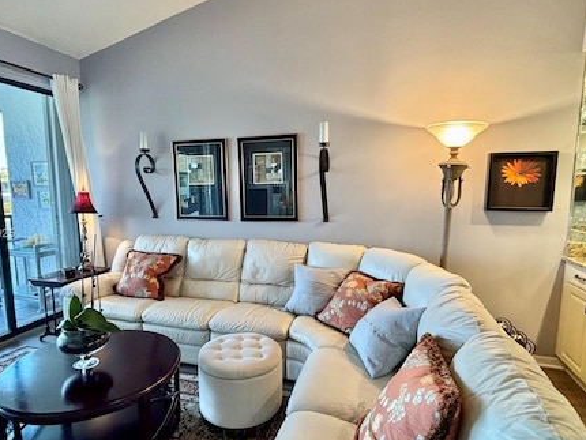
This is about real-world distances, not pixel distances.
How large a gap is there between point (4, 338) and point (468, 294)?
12.9 ft

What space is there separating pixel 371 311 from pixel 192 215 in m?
2.18

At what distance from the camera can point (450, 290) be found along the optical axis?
196 centimetres

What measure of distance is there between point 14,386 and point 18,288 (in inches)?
89.2

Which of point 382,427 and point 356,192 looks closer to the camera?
point 382,427

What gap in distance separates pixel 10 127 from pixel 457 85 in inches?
160

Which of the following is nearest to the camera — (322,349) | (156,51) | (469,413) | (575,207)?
(469,413)

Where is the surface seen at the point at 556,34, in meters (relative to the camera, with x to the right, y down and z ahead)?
(1.89, -1.33, 2.78)

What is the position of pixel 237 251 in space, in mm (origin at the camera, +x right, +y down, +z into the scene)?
(-519, 295, 3333)

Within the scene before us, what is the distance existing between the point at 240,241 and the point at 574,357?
2.73 meters

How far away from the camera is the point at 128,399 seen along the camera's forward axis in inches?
64.5

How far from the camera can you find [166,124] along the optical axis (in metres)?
3.70

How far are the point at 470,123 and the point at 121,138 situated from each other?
332cm

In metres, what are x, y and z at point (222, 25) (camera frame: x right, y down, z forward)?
(-0.67, -1.81, 3.45)

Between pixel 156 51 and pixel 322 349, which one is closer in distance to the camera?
pixel 322 349

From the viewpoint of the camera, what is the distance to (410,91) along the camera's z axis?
3059 millimetres

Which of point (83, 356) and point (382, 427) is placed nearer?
point (382, 427)

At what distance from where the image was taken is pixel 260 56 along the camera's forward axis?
3.37m

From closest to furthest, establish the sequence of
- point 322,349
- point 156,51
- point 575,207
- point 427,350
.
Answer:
point 427,350 → point 322,349 → point 575,207 → point 156,51

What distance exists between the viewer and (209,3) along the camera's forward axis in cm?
346

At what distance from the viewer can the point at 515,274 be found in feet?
9.81

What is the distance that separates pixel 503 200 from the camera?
2943 millimetres

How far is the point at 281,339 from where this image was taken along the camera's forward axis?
257cm
